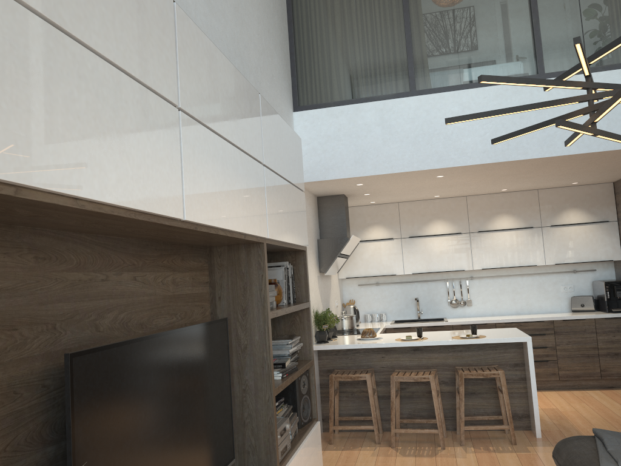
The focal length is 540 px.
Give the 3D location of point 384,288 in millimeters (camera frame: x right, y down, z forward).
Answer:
(1001, 754, 7307)

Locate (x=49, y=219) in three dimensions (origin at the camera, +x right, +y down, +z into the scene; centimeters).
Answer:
(-70, -4, 145)

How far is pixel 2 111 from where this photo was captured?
1.05m

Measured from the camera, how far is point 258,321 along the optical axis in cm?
276

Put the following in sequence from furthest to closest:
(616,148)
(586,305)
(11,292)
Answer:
(586,305)
(616,148)
(11,292)

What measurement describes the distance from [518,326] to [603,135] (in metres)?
4.54

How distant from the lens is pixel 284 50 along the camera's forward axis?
509 centimetres

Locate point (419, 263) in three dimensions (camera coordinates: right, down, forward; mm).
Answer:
(1409, 386, 6922)

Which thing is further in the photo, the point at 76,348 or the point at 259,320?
the point at 259,320

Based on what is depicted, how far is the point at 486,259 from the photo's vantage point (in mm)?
6756

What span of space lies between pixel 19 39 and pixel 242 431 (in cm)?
216

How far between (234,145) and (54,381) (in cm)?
124

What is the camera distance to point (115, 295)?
6.45ft

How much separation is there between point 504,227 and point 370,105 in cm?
273

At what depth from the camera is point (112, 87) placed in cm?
145

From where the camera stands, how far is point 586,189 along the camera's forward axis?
657 cm

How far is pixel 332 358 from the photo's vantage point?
5.21 meters

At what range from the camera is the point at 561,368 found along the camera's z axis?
6.24 metres

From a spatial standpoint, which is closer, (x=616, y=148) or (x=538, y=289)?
(x=616, y=148)

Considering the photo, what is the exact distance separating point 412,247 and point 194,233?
521 cm

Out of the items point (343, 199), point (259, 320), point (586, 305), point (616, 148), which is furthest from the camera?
point (586, 305)

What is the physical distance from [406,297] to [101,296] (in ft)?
18.9

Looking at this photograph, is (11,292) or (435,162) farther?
(435,162)
